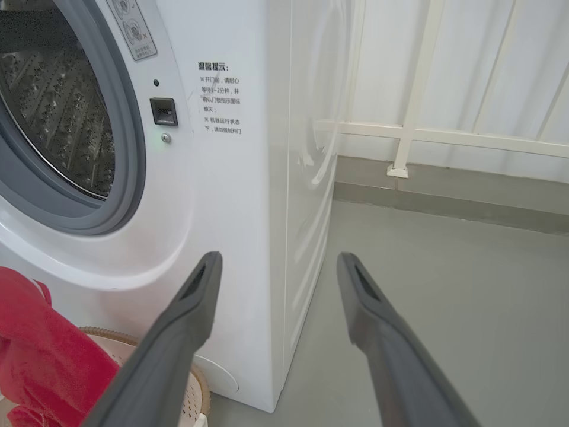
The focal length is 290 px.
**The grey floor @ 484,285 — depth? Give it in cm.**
73.3

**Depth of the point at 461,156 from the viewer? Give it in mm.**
1179

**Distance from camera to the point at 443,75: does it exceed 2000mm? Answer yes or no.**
No

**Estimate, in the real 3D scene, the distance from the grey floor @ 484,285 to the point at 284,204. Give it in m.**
0.699

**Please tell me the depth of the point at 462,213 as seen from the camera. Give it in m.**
0.992

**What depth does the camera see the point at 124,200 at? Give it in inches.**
12.2

